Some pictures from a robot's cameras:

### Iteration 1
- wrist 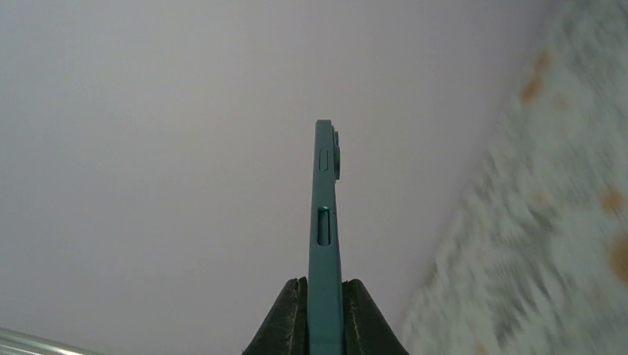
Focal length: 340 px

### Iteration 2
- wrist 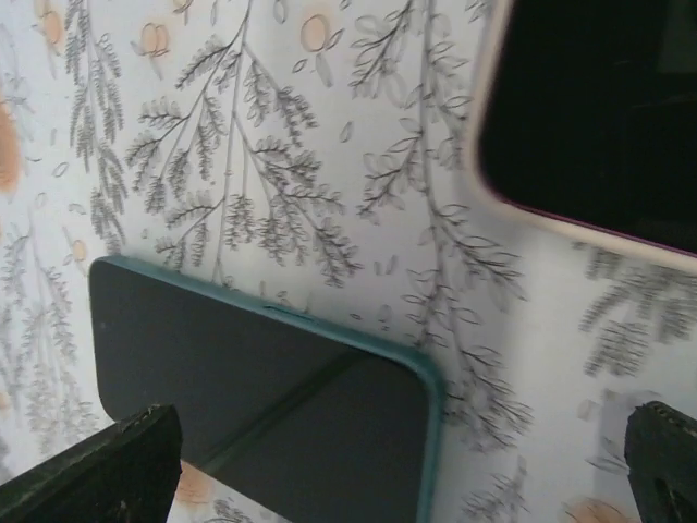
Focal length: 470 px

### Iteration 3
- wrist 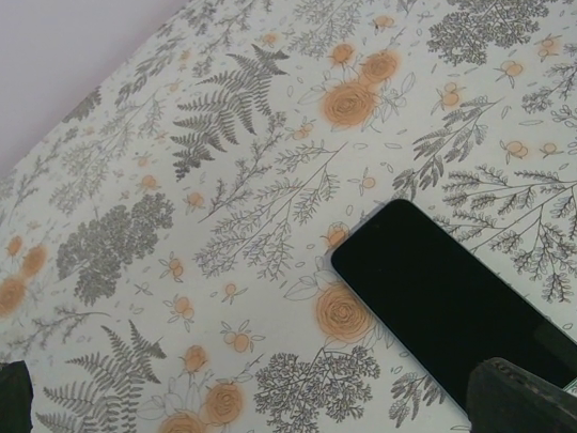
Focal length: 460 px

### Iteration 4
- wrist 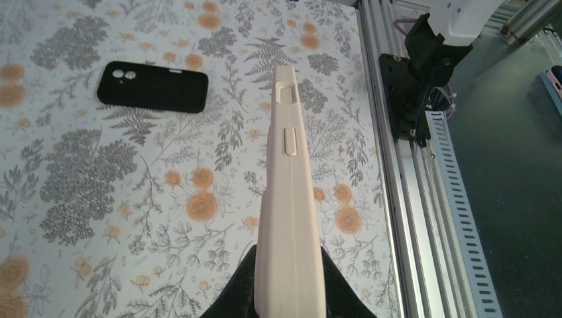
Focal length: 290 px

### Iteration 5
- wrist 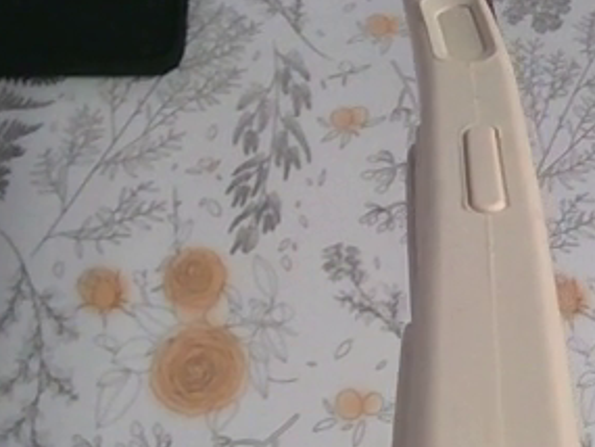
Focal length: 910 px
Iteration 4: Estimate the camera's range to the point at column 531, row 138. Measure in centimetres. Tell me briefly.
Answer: 57.1cm, roughly.
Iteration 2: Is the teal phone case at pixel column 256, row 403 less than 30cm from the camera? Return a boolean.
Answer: True
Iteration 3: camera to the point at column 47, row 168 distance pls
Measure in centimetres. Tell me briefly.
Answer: Somewhere near 48.3cm.
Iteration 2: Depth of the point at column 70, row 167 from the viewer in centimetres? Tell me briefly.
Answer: The camera is 20.6cm from the point at column 70, row 167.
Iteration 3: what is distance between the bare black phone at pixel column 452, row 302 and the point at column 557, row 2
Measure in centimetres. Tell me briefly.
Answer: Best guess: 24.8cm.
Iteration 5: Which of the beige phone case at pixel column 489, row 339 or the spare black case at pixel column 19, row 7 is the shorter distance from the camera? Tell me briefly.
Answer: Going with the beige phone case.
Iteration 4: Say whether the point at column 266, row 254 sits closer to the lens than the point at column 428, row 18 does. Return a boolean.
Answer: True
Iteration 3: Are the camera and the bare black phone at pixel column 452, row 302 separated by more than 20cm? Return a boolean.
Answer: True
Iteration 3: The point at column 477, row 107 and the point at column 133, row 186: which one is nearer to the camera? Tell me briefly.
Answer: That would be the point at column 477, row 107.
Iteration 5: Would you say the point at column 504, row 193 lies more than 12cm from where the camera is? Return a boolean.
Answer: False
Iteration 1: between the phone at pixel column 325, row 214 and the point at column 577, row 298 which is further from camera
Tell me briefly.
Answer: That would be the point at column 577, row 298.
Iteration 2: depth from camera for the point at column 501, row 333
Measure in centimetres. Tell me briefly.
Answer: Depth: 11.2cm.
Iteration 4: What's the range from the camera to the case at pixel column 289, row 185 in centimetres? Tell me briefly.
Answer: Close to 7.7cm.
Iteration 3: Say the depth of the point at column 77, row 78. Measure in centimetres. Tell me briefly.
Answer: It's roughly 50.7cm from the lens.
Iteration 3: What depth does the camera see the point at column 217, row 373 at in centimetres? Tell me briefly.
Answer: About 32.8cm from the camera.
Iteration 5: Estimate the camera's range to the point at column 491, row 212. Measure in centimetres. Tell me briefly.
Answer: Estimated at 8.5cm.
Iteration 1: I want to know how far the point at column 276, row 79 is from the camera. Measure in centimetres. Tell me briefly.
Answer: It's 47.8cm away.
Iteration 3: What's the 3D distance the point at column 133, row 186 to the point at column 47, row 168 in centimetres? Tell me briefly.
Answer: About 13.0cm apart.
